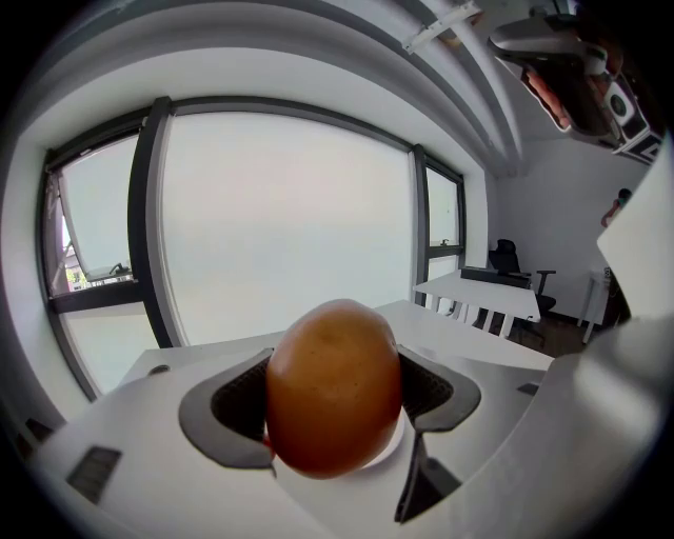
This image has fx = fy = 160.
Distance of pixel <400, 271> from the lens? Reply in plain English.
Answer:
About 118.1 cm from the camera.
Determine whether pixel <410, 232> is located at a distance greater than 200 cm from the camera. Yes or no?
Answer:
No
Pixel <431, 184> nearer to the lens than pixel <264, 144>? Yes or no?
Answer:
No
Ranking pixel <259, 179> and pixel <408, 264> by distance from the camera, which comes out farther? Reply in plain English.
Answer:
Pixel <408, 264>.
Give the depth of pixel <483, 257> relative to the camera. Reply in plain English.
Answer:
Close to 137.9 cm.
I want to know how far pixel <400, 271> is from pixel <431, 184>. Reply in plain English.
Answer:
81.8 cm
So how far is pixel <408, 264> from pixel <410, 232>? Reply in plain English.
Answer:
They're about 26.1 cm apart.
